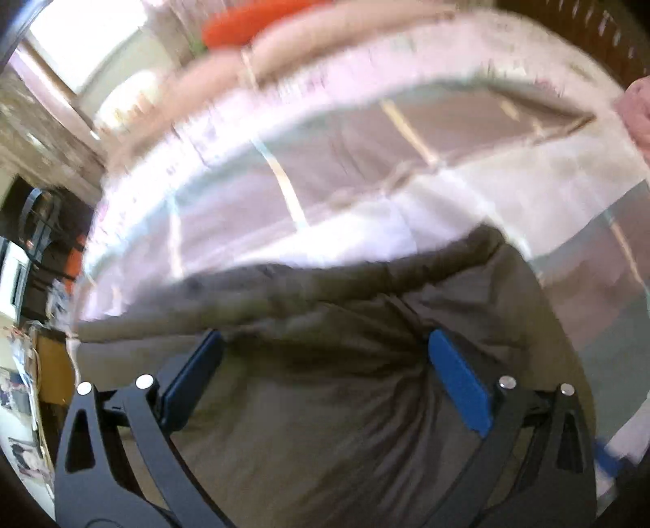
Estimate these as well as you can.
Prompt: depth from camera for the spot at pixel <181, 169>
Response: roughly 480 mm

Prompt: depth from camera for the spot at pixel <394, 176>
Response: roughly 287 mm

Prompt: depth from camera for the spot at pixel <137, 175>
Response: roughly 603 mm

Prompt: depth from camera for the spot at pixel <344, 297>
Response: roughly 134 mm

